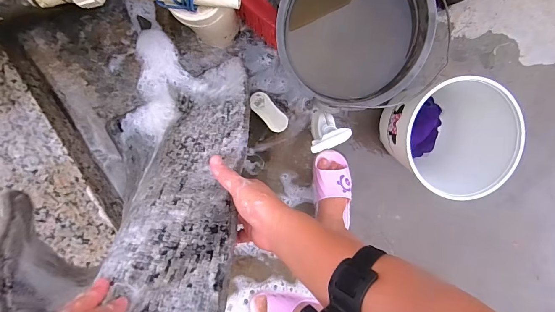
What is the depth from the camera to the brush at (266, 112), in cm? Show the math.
Edges: (252, 94), (285, 130)
Actual span across the view ≈ 12.8 cm
Span in pixels = sqrt((285 - 252)^2 + (130 - 94)^2) = 49 px
Focal length ≈ 320 px
Distance from the camera = focal length * actual span / span in pixels = 320 * 12.8 / 49 = 83.6 cm
